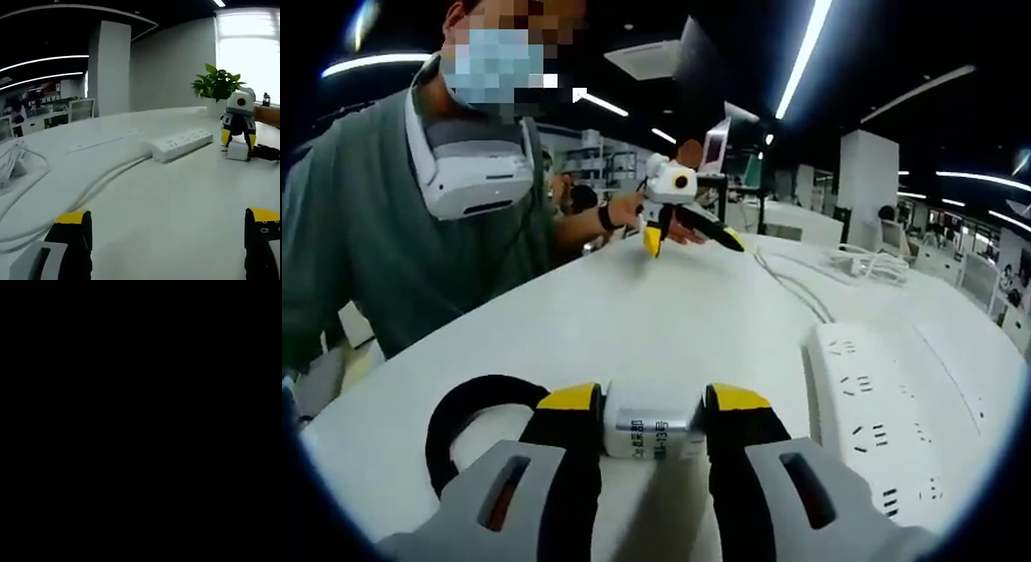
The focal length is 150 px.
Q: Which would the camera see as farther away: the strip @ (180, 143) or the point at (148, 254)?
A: strip @ (180, 143)
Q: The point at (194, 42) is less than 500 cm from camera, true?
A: Yes
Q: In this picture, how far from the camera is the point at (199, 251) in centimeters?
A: 10
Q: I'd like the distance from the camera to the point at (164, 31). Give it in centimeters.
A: 256
